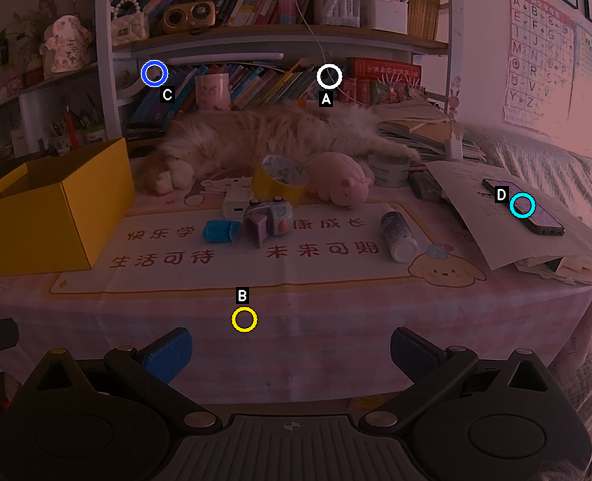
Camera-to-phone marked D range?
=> around 36.4 cm
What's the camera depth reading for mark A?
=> around 76.1 cm
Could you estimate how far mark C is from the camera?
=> around 67.6 cm
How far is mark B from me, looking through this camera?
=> around 26.9 cm
